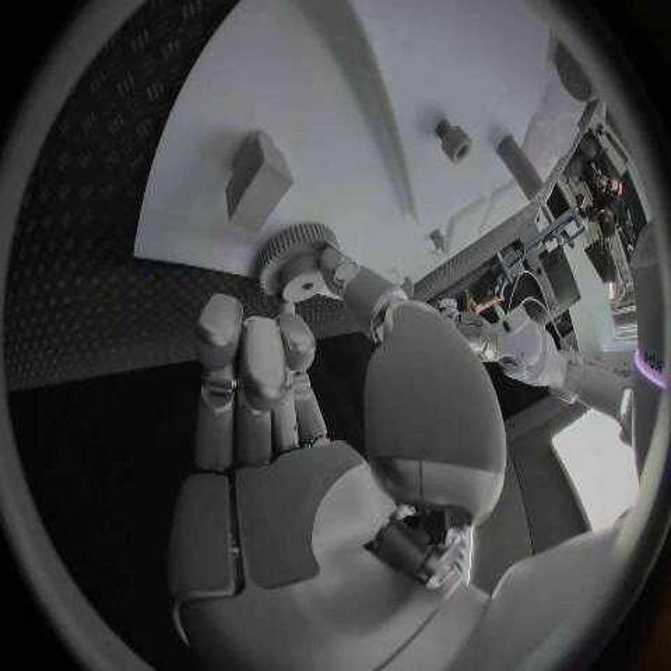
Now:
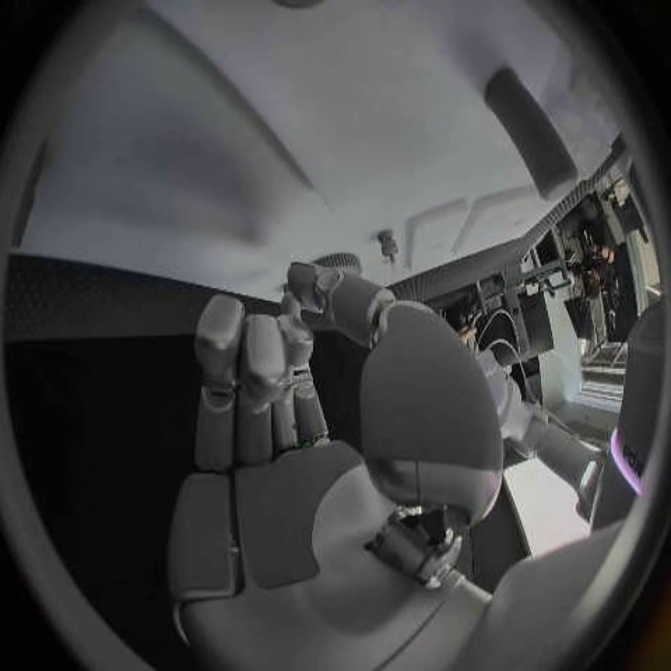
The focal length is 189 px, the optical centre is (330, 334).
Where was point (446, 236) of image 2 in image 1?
[473, 224]
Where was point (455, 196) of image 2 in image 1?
[478, 196]
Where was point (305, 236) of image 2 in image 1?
[390, 244]
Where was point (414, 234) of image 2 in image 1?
[453, 228]
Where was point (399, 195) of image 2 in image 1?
[446, 206]
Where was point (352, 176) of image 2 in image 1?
[431, 205]
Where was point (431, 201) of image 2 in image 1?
[464, 204]
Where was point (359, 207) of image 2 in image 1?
[424, 219]
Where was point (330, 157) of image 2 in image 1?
[425, 198]
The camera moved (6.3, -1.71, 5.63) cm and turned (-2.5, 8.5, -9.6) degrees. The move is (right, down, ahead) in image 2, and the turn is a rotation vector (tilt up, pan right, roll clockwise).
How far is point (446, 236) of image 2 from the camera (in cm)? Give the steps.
Same point in image 1: (473, 224)
Lens distortion: too large to triangulate
Depth by eye ≈ 16.3 cm
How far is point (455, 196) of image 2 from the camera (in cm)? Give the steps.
Same point in image 1: (478, 196)
Lens distortion: too large to triangulate
Depth by eye ≈ 10.8 cm
